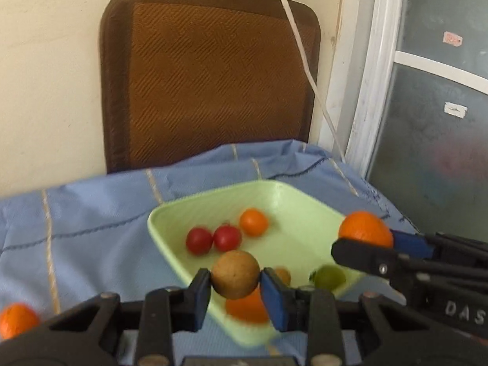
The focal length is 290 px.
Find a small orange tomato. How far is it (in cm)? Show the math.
Position in the image: (253, 222)
Edge pixels: (242, 212), (264, 233)
Apparent size = sqrt((264 - 242)**2 + (233 - 212)**2) = 30 px
True size ~ 3.4 cm
Depth = focal length * true size / apparent size = 290 * 3.4 / 30 = 32.9 cm
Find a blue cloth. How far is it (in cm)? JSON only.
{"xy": [76, 220], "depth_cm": 33.8}
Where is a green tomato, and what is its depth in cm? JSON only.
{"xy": [329, 277], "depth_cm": 24.6}
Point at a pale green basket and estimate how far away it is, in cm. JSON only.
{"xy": [287, 201], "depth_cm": 34.1}
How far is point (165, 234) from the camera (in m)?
0.279
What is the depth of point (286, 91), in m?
0.487
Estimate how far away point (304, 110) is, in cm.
53.6
